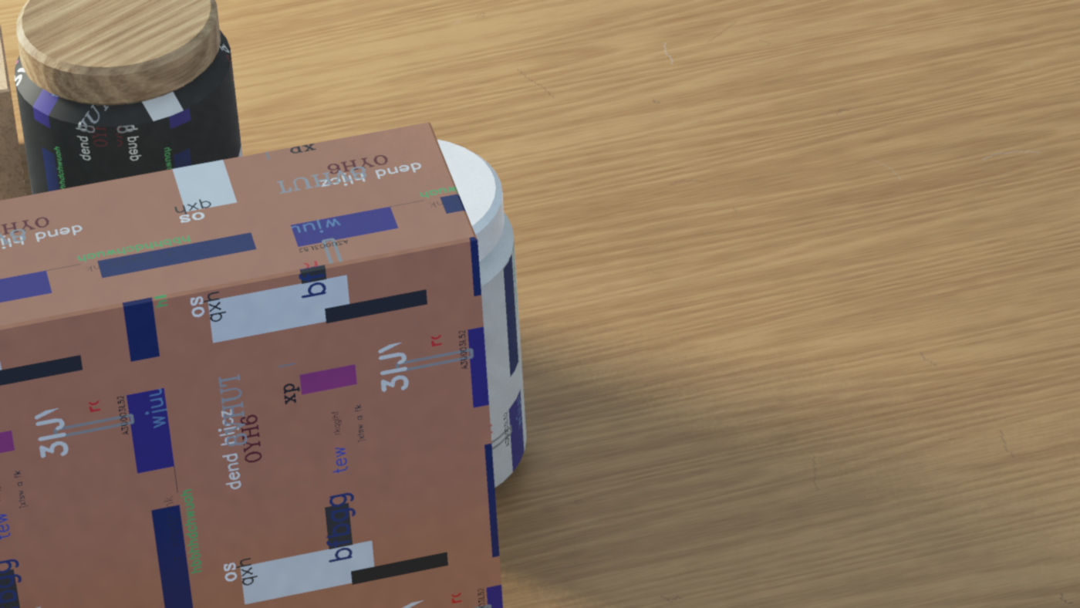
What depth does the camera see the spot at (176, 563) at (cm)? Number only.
115.0
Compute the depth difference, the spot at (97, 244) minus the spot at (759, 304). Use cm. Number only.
-27.2
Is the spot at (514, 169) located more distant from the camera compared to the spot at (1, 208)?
yes
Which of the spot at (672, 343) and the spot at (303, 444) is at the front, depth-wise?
spot at (303, 444)
